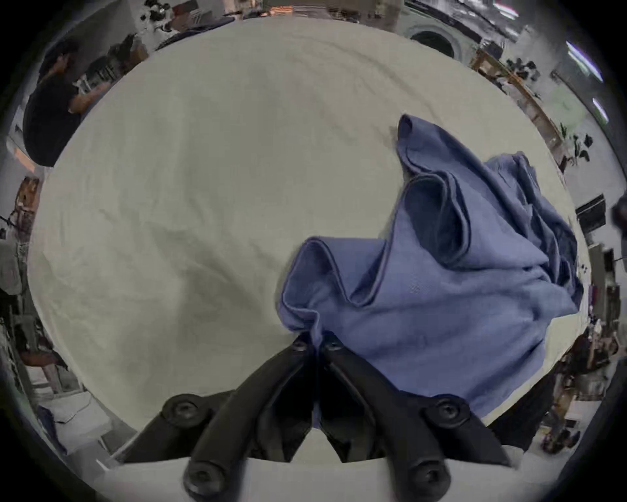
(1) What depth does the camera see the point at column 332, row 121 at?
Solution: around 129 mm
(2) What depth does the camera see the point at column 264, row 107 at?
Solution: around 127 mm
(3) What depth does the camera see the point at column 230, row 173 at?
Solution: around 113 mm
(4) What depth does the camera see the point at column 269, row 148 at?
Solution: around 118 mm
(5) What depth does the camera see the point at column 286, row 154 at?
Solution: around 118 mm
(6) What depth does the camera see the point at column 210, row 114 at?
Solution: around 122 mm
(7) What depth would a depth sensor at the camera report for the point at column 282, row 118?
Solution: around 125 mm
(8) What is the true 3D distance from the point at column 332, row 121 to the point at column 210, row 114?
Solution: around 111 mm
